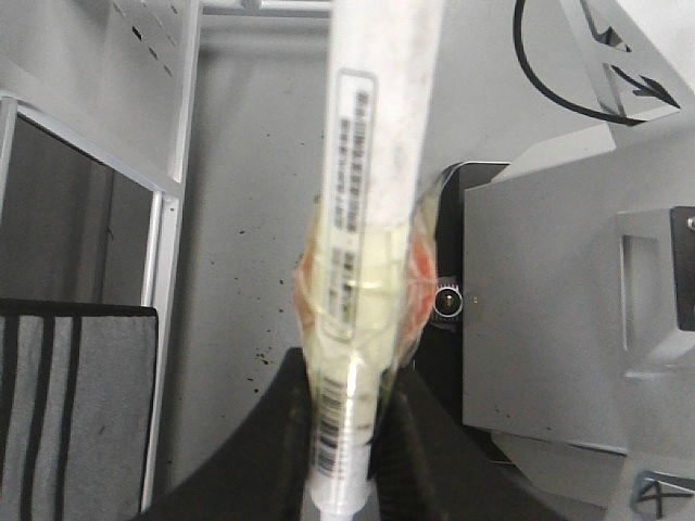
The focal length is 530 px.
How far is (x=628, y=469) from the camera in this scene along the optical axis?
18.05 inches

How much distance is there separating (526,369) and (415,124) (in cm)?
63.9

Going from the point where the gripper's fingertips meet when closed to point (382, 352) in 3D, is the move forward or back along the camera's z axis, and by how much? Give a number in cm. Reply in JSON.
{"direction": "back", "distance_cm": 2.3}

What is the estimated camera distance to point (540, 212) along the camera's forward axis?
25.48 inches

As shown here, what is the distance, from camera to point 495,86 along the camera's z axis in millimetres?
1104

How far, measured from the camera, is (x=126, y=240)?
1080mm

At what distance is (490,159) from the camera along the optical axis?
108.0cm

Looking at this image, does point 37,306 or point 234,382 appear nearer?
point 37,306

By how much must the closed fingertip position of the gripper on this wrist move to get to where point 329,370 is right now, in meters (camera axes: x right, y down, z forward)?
(-0.003, -0.010, -0.023)

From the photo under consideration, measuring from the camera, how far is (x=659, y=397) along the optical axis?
17.73 inches

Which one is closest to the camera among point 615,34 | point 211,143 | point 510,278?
point 615,34

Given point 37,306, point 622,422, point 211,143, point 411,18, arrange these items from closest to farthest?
point 411,18 < point 37,306 < point 622,422 < point 211,143

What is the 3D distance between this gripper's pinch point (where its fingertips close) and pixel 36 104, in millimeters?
371

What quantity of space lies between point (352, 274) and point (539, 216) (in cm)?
61.1

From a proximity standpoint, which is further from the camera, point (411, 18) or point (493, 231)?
point (493, 231)

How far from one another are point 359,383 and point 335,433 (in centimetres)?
1.2

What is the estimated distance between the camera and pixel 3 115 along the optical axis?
1.187ft

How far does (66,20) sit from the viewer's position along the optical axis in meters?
0.435

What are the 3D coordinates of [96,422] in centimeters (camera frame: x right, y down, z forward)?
(-22.4, 16.3, 47.9)

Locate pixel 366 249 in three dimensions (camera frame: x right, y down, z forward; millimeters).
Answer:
(3, 2, 82)

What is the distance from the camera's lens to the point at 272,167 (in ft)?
3.568

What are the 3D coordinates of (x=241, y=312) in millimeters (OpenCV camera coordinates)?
(-208, 142, 1042)

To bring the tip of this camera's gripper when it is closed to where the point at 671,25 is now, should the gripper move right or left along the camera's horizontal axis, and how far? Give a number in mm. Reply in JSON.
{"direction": "right", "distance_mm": 233}

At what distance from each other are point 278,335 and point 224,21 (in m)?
0.670

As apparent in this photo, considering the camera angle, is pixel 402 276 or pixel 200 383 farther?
pixel 200 383

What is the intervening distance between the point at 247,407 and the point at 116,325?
0.554 metres

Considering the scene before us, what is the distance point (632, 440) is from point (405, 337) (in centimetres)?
47.5
